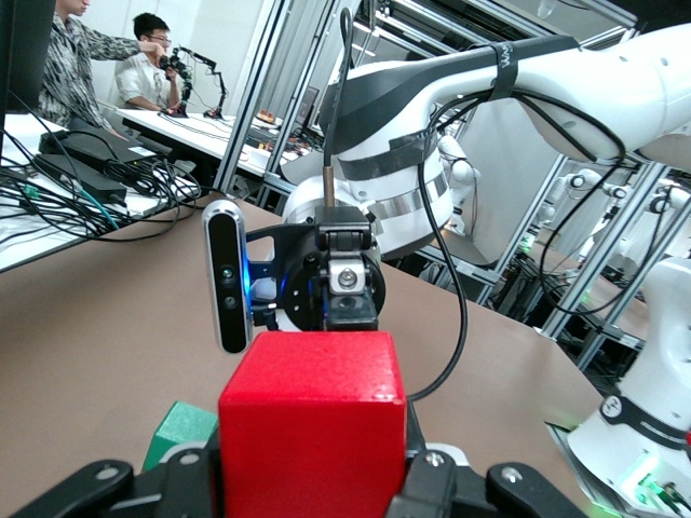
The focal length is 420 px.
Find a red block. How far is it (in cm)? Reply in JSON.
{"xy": [313, 401], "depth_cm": 11.2}
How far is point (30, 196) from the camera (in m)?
0.766
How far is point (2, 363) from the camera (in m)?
0.445
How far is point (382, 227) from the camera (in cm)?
42.5
